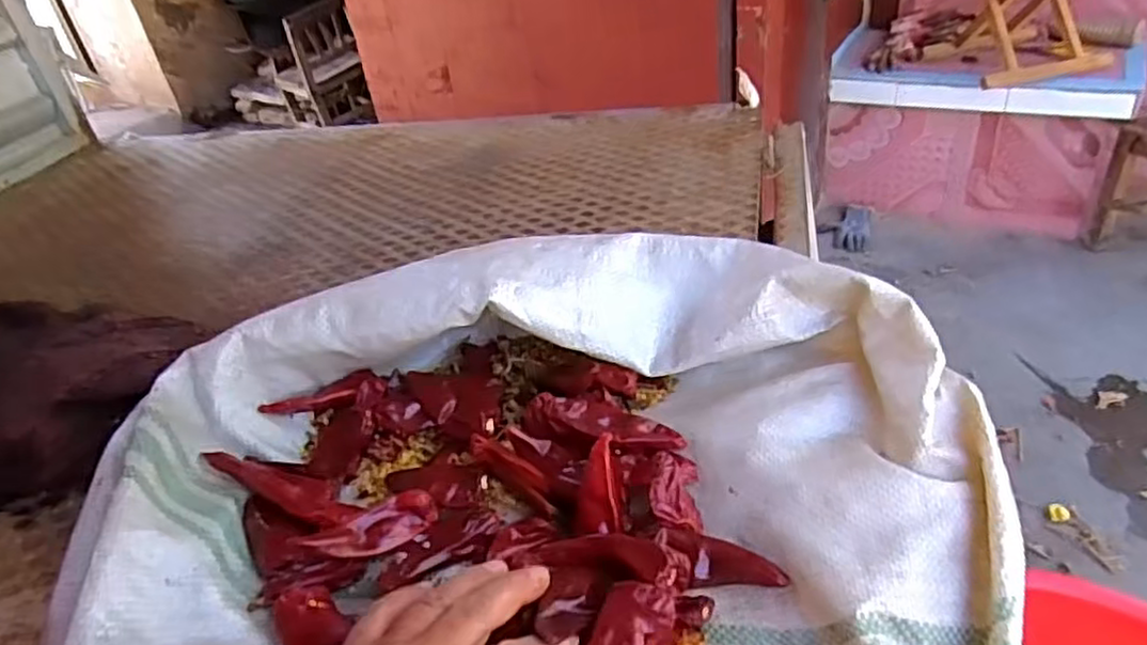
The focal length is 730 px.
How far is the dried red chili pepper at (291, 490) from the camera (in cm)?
51.7
